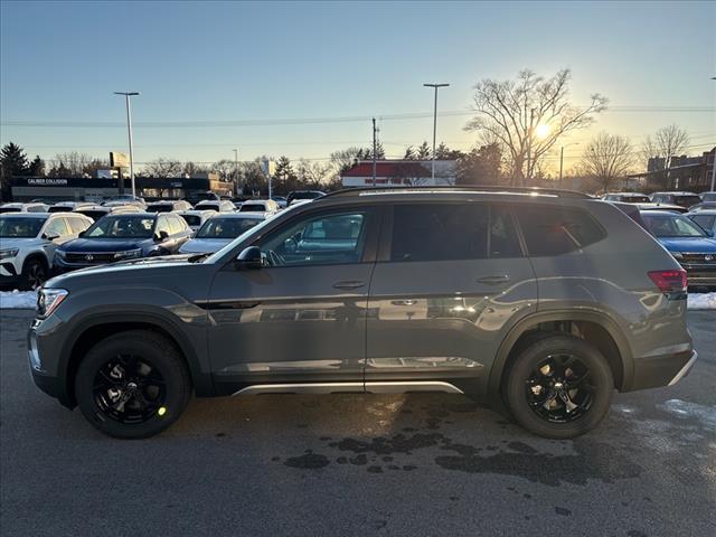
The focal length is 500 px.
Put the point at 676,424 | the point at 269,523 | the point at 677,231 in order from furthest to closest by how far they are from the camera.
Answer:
1. the point at 677,231
2. the point at 676,424
3. the point at 269,523

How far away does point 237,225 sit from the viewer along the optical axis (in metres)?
11.3

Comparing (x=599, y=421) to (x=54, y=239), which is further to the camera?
(x=54, y=239)

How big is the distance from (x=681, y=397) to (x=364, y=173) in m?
76.1

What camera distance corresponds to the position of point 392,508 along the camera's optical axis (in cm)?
290

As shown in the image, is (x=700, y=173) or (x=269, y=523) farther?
(x=700, y=173)

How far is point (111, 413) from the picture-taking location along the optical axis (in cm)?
375

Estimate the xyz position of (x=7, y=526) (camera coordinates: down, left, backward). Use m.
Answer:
(1.44, 1.95, -2.76)

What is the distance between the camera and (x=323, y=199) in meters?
3.84

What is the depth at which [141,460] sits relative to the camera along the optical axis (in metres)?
3.46

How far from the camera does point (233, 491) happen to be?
3.08m

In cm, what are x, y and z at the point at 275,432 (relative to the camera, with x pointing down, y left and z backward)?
(128, 64, -387)

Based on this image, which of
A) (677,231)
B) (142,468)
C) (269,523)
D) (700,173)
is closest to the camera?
(269,523)

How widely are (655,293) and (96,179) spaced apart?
74.6 m

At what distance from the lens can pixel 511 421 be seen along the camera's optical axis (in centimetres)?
406

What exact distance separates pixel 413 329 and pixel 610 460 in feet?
5.34

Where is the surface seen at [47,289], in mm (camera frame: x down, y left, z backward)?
(156, 2343, -3742)

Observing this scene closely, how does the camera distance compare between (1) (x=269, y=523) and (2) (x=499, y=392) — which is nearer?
(1) (x=269, y=523)

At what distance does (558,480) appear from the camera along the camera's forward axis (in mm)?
3184

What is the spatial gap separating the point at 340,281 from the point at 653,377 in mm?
2482

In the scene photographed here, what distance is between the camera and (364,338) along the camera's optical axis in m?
3.58

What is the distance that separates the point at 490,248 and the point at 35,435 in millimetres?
3787

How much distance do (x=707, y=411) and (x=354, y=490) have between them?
10.7ft
